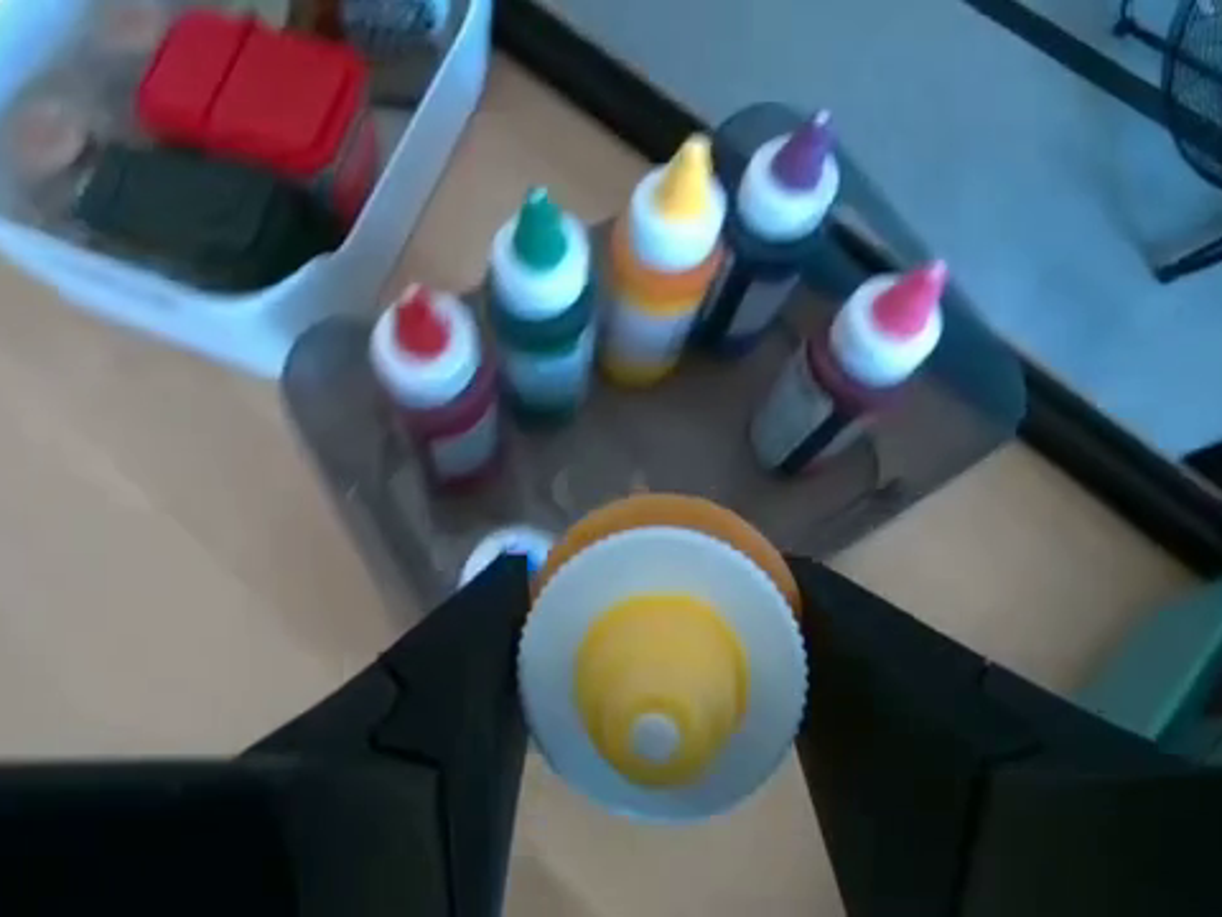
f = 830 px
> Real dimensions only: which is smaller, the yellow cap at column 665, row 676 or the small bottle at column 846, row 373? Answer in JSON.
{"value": "yellow cap"}
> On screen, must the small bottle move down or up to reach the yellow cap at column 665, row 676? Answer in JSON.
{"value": "down"}
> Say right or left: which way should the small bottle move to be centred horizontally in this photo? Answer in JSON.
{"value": "left"}
